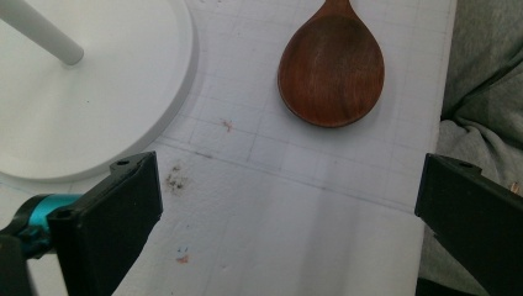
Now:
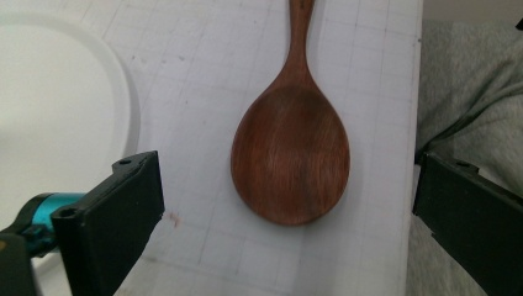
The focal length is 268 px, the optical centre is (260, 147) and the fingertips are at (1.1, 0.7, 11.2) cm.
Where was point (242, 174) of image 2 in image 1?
[287, 87]
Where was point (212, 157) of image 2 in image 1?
[261, 77]
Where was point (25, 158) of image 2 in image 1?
[108, 75]
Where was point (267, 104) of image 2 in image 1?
[311, 30]
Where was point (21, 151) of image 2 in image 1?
[105, 69]
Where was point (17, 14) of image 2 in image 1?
out of view
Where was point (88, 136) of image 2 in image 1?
[157, 60]
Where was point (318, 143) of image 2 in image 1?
[355, 64]
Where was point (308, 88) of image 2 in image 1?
[349, 16]
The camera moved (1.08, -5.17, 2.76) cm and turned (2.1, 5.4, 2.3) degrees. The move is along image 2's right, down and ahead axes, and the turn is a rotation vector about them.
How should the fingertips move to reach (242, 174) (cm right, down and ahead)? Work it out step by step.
Match in image 1: (287, 87)
Lens distortion: small
With the camera's turn undone = (287, 87) rotated by (-2.1, -5.4, -2.3) degrees = (259, 97)
Shift in y = 97 − 174 = -77 px
Pixels from centre = 97 − 147 = -50 px
Depth = (focal length × move down − pixels from centre × move ahead) ÷ shift = (268 × (-5.17) − (-50) × 2.76) ÷ (-77) = (-1385.56 − (-138)) ÷ (-77) = -1247.56 ÷ (-77) = 16.2 cm
Right of the camera = (x − centre x) × depth ÷ focal length = (242 − 260) × 16.2 ÷ 268 = -1.1 cm
Down from the camera = (y − centre y) × depth ÷ focal length = (174 − 147) × 16.2 ÷ 268 = 1.6 cm
From the fingertips = (right, down, depth) − fingertips = (-1.1, 1.6, 16.2) − (1.1, 0.7, 11.2) = (-2.2, 0.9, 5.0) cm
Between the fingers? no
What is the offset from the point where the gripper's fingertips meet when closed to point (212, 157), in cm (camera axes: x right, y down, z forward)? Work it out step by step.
Match in image 1: (261, 77)
Lens distortion: small
With the camera's turn undone = (261, 77) rotated by (-2.1, -5.4, -2.3) degrees = (233, 88)
Shift in y = 88 − 157 = -69 px
Pixels from centre = 88 − 147 = -59 px
Depth = (focal length × move down − pixels from centre × move ahead) ÷ shift = (268 × (-5.17) − (-59) × 2.76) ÷ (-69) = (-1385.56 − (-162.84)) ÷ (-69) = -1222.72 ÷ (-69) = 17.7 cm
Right of the camera = (x − centre x) × depth ÷ focal length = (212 − 260) × 17.7 ÷ 268 = -3.2 cm
Down from the camera = (y − centre y) × depth ÷ focal length = (157 − 147) × 17.7 ÷ 268 = 0.7 cm
From the fingertips = (right, down, depth) − fingertips = (-3.2, 0.7, 17.7) − (1.1, 0.7, 11.2) = (-4.3, 0.0, 6.5) cm
Between the fingers? no
